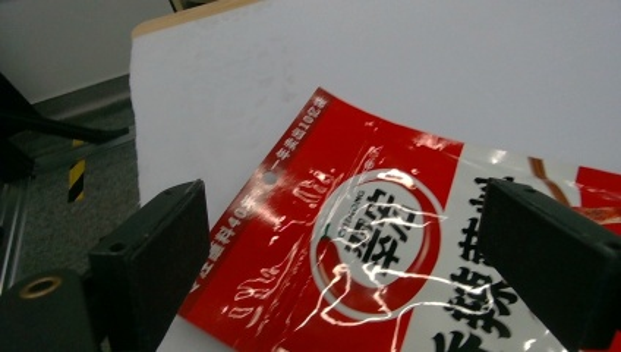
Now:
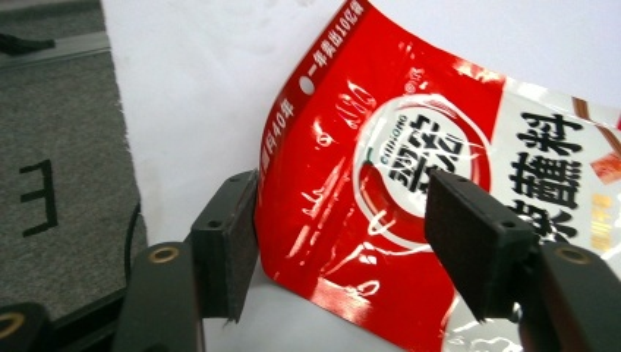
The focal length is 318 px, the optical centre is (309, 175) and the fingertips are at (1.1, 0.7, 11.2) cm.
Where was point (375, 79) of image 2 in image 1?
[336, 161]
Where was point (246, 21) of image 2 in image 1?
[238, 122]
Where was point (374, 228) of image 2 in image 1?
[326, 299]
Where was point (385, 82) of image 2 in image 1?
[346, 162]
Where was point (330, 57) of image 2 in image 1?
[293, 150]
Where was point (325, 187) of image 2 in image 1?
[283, 263]
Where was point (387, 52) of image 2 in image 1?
[349, 135]
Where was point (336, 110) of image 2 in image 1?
[296, 194]
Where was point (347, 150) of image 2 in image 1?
[307, 227]
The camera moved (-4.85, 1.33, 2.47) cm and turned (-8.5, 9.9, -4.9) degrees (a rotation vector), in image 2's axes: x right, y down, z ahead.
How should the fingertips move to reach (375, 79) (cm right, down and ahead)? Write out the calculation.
In image 1: (336, 161)
Lens distortion: small
Without the rotation = (336, 161) rotated by (8.5, -9.9, 4.9) degrees = (284, 113)
Disparity in x = 284 − 375 = -91 px
Pixels from centre = 284 − 309 = -25 px
Depth = (focal length × move right − pixels from centre × move ahead) / disparity = (318 × (-4.85) − (-25) × 2.47) / (-91) = (-1542.3 − (-61.75)) / (-91) = -1480.55 / (-91) = 16.3 cm
Right of the camera = (x − centre x) × depth / focal length = (375 − 309) × 16.3 / 318 = 3.4 cm
Down from the camera = (y − centre y) × depth / focal length = (79 − 175) × 16.3 / 318 = -4.9 cm
Offset = (right, down, depth) − fingertips = (3.4, -4.9, 16.3) − (1.1, 0.7, 11.2) = (2.3, -5.6, 5.1) cm
Between the fingers? no
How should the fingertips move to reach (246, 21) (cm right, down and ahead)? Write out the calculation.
In image 1: (238, 122)
Lens distortion: small
Without the rotation = (238, 122) rotated by (8.5, -9.9, 4.9) degrees = (181, 58)
Disparity in x = 181 − 246 = -65 px
Pixels from centre = 181 − 309 = -128 px
Depth = (focal length × move right − pixels from centre × move ahead) / disparity = (318 × (-4.85) − (-128) × 2.47) / (-65) = (-1542.3 − (-316.16)) / (-65) = -1226.14 / (-65) = 18.9 cm
Right of the camera = (x − centre x) × depth / focal length = (246 − 309) × 18.9 / 318 = -3.7 cm
Down from the camera = (y − centre y) × depth / focal length = (21 − 175) × 18.9 / 318 = -9.2 cm
Offset = (right, down, depth) − fingertips = (-3.7, -9.2, 18.9) − (1.1, 0.7, 11.2) = (-4.8, -9.9, 7.7) cm
Between the fingers? no
